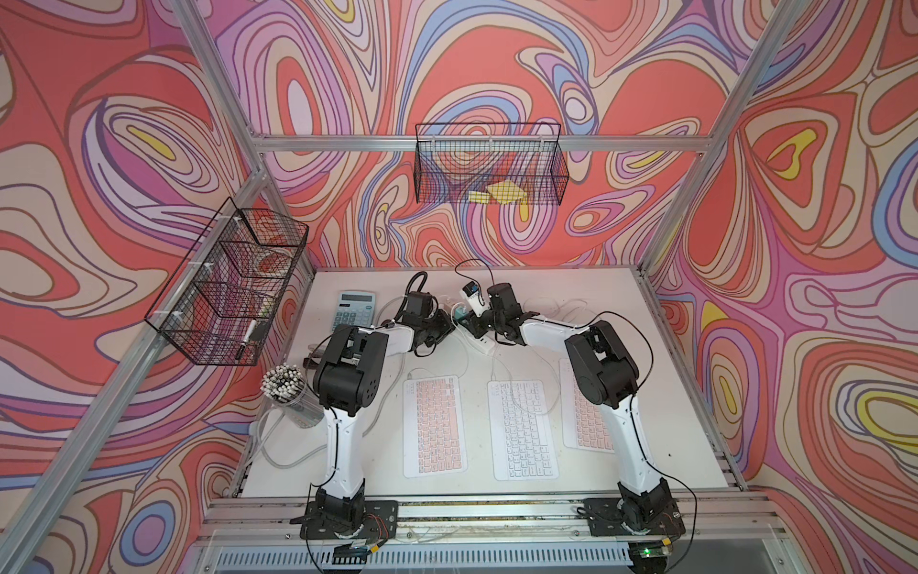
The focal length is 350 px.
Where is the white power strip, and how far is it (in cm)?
(486, 343), 101.3 cm
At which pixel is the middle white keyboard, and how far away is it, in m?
(523, 448), 0.843 m
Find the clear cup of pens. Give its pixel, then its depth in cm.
(283, 384), 75.2 cm
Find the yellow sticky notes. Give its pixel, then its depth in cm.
(505, 192), 92.8 cm
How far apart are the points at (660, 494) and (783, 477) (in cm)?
31.0
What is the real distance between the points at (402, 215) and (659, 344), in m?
0.88
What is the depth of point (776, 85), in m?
0.75
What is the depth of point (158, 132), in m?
0.65
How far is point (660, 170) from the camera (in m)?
1.00
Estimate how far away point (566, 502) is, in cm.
78.4
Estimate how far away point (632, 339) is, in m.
0.63
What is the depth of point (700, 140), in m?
0.92
